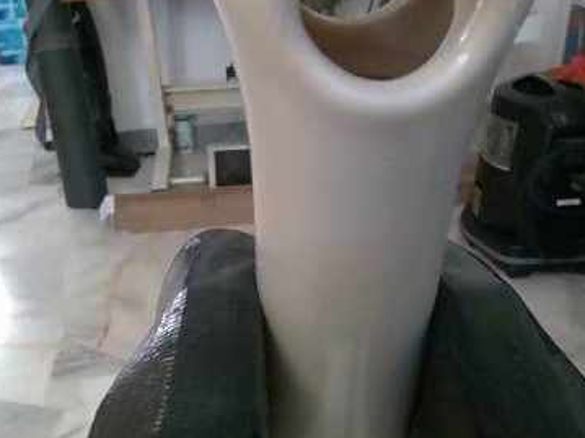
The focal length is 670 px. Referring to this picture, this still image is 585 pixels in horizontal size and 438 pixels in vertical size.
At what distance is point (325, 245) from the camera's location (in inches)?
2.55

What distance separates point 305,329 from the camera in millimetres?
71

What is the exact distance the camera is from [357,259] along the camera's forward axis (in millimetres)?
65

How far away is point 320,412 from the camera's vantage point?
0.254 ft

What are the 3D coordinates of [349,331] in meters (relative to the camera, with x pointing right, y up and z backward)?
(0.006, -0.012, -0.070)

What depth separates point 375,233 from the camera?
0.064 metres

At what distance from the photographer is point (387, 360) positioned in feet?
0.246

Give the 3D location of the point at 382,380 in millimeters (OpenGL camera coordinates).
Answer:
(10, -19, -76)

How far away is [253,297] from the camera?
74mm

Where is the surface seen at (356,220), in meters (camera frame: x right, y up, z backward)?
(0.006, 0.000, -0.063)

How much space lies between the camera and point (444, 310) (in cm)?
7.8

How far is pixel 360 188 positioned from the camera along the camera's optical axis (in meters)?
0.061
